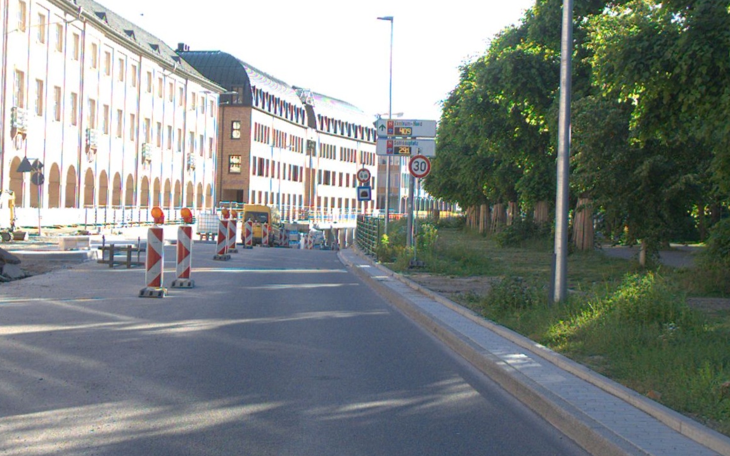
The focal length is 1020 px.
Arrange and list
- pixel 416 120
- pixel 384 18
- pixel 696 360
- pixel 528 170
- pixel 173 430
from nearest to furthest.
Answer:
pixel 173 430
pixel 696 360
pixel 416 120
pixel 384 18
pixel 528 170

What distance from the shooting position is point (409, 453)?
675 centimetres

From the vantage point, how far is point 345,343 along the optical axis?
12.3 metres

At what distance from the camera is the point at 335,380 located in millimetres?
9678

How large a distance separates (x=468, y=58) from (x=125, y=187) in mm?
29033

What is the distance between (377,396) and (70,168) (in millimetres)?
59734

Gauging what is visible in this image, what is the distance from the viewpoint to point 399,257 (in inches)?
1056

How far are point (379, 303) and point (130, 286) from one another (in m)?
5.05

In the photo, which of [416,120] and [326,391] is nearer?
[326,391]

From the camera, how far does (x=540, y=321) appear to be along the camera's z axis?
12.4 meters

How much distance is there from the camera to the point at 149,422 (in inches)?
292

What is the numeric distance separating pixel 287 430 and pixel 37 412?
6.55 feet

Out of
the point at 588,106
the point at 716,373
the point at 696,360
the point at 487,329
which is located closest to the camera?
the point at 716,373

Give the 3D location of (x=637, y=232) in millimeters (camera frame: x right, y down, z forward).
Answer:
(7567, 116, 29036)

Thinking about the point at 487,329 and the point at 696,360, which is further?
the point at 487,329

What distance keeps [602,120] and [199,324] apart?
17.3 m

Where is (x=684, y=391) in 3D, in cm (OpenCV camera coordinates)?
(237, 116, 781)

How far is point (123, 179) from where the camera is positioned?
76.3m

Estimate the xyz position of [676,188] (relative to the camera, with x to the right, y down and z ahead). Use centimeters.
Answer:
(803, -98, 2706)

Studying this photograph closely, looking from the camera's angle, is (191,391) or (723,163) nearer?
(191,391)

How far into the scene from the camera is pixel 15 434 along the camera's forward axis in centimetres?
693

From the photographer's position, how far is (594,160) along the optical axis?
2906 cm

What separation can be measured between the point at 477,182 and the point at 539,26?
17.3 m
